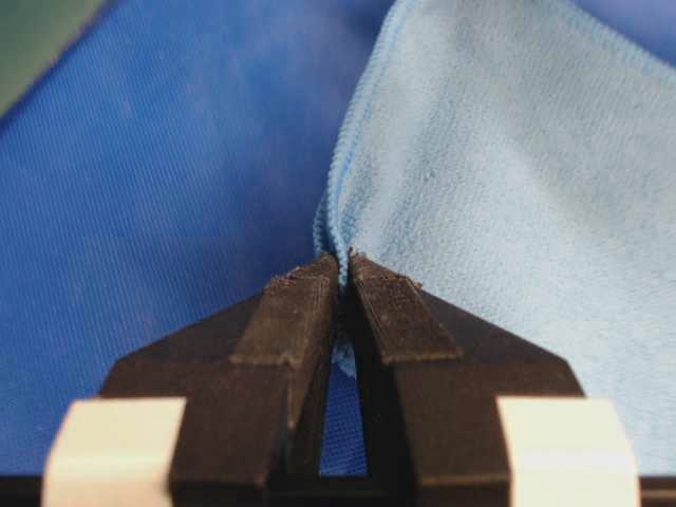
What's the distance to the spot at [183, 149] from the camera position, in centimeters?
The depth is 21.8cm.
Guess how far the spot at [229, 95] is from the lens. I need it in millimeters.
Depth: 226mm.
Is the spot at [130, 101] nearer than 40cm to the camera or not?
yes
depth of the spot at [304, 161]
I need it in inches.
8.5in from the camera.
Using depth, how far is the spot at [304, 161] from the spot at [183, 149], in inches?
Roughly 1.6in in a straight line.
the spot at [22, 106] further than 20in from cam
no
